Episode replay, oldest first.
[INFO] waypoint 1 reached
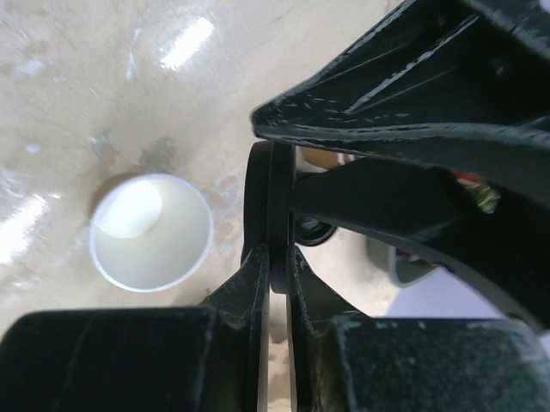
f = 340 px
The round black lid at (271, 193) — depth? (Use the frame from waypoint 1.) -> 143mm.
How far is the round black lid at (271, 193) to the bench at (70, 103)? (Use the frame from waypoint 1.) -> 224mm.
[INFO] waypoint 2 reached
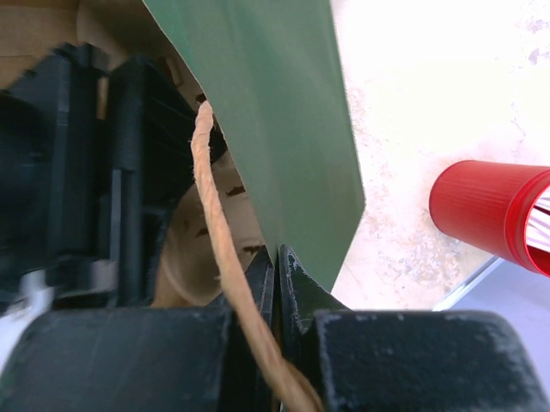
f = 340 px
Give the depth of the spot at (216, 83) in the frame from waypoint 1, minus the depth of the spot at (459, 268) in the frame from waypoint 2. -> -135mm.
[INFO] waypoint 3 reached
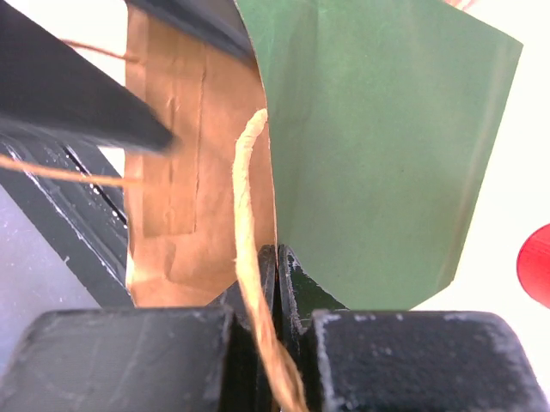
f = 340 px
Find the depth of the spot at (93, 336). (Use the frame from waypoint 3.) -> 32mm.
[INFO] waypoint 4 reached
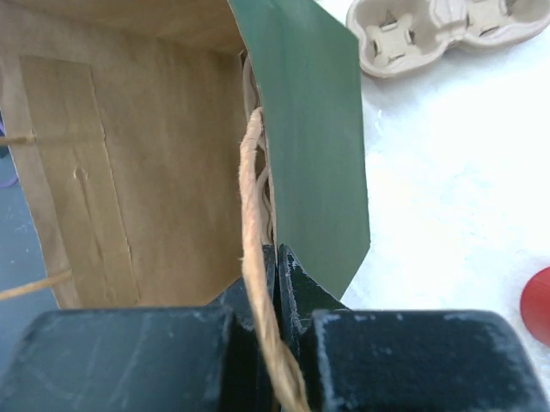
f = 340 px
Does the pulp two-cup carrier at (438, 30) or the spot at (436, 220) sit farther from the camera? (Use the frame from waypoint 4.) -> The spot at (436, 220).
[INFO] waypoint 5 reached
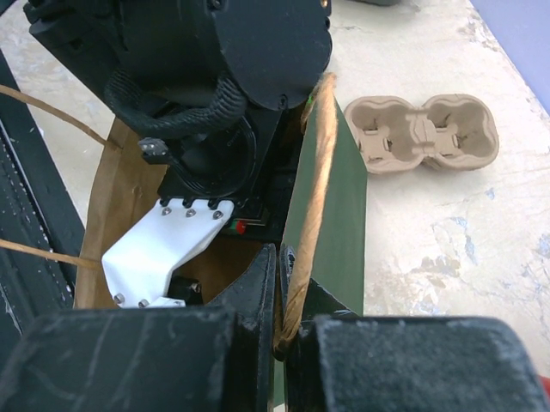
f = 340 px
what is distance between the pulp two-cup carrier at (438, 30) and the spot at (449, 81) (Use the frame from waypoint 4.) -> 73mm.
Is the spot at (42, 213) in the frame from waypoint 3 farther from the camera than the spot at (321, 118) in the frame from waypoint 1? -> Yes.
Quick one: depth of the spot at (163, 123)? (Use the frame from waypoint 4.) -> 242mm.
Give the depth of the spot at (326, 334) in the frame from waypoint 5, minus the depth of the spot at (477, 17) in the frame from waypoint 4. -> -361mm.
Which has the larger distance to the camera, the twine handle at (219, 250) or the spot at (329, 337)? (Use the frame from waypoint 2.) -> The twine handle at (219, 250).
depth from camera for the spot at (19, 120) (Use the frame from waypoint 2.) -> 104mm.
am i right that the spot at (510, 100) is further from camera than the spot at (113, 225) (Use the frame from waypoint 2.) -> Yes.
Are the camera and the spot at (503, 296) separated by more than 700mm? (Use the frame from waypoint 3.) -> No.
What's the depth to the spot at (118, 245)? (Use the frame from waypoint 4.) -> 212mm.
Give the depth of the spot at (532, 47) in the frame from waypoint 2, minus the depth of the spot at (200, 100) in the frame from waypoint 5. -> 311mm.
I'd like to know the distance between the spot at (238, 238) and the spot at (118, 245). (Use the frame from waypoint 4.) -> 111mm.
